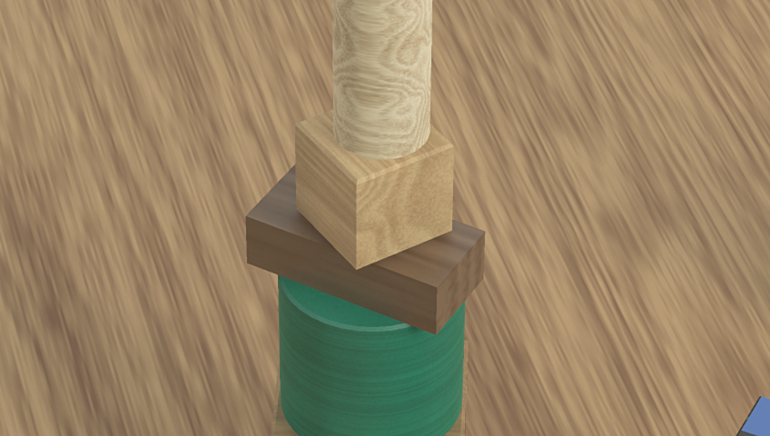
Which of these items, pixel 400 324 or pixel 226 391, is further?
pixel 226 391

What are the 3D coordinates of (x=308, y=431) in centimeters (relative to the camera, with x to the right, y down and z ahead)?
(-2.4, 6.6, 94.7)

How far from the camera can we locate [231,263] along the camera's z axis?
3.645 ft

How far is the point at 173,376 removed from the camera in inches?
41.90

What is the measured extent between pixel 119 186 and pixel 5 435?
13.8 cm

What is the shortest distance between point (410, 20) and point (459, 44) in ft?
1.172

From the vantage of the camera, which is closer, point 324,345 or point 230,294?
point 324,345

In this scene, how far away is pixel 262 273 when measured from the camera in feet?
3.631

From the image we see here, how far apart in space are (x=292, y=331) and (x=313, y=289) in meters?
0.015

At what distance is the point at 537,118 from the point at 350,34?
32.3cm

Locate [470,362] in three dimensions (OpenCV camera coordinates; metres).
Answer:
(0.030, 0.051, 1.071)

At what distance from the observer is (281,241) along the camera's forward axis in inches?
36.20

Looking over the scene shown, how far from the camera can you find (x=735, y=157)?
1161 millimetres

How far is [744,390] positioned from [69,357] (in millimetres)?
235

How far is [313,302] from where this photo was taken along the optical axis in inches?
36.19

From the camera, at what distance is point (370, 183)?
2.899 ft

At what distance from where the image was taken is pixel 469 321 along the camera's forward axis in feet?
3.569

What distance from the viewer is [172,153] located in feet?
3.808

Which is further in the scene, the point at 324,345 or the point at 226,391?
the point at 226,391

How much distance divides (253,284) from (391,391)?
0.184 metres

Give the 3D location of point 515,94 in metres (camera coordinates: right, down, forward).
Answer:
(0.051, -0.048, 1.190)
